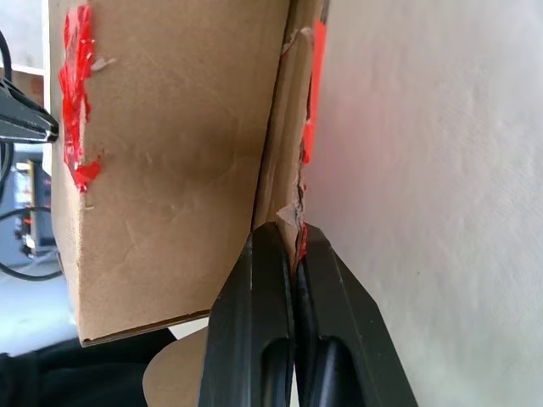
### distance from camera to the surface at (193, 181)? Use a full sentence.
The surface at (193, 181) has a depth from the camera of 93 millimetres.

### How far is the surface at (440, 147) to the surface at (443, 130)? Use a full sentence.
The distance of the surface at (440, 147) from the surface at (443, 130) is about 4 millimetres.

### Roughly how far is the surface at (193, 181) from the surface at (388, 184) in the actual scene? Use a full sentence.
Measured in 3D, the distance from the surface at (193, 181) to the surface at (388, 184) is 56 millimetres.

### What is the distance between the camera and the surface at (381, 151)? Use a full sentence.
The distance from the camera to the surface at (381, 151) is 97 millimetres.

### Is the surface at (388, 184) more distant from the camera than 40 millimetres?
Yep

### Estimate the distance from the camera to the surface at (443, 130). Use a full sentence.
From the look of it, the surface at (443, 130) is 84 millimetres from the camera.

### Along the viewing direction, how far away is the surface at (440, 147)? Use a full sentence.
The camera's distance to the surface at (440, 147) comes out to 85 millimetres.

### What is the depth value of the surface at (85, 263)? Use a full sentence.
The surface at (85, 263) is at a depth of 85 millimetres.

